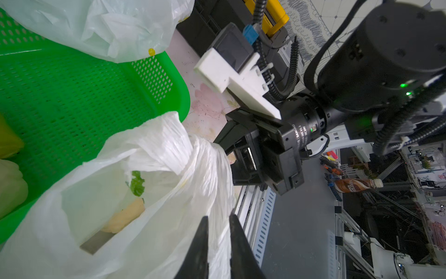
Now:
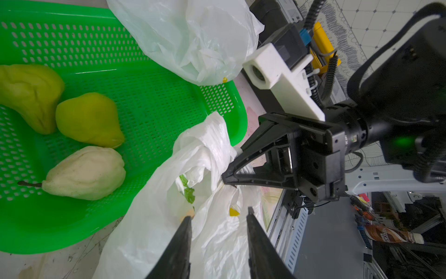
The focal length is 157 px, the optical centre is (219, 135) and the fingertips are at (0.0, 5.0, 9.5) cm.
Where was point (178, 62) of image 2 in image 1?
[78, 34]
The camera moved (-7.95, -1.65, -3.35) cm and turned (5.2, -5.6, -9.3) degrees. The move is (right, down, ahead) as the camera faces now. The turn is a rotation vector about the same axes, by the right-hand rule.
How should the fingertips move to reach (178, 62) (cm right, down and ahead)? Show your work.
In image 1: (78, 34)
Lens distortion: small
With the camera's turn undone = (78, 34) rotated by (-5.2, 5.6, 9.3) degrees = (124, 42)
Parallax in x = 124 - 178 = -54 px
Pixels from centre = 124 - 219 = -95 px
Depth = (focal length · move right - pixels from centre · move ahead) / parallax = (157 · (-7.95) - (-95) · (-3.35)) / (-54) = (-1248.15 - 318.25) / (-54) = -1566.4 / (-54) = 29.0 cm
Right of the camera ≈ -7.7 cm
Down from the camera ≈ -12.8 cm
Offset = (right, down, depth) - fingertips = (-7.7, -12.8, 29.0) - (0.0, 5.0, 9.5) = (-7.7, -17.8, 19.5) cm
Would the fingertips close on that exact spot? no
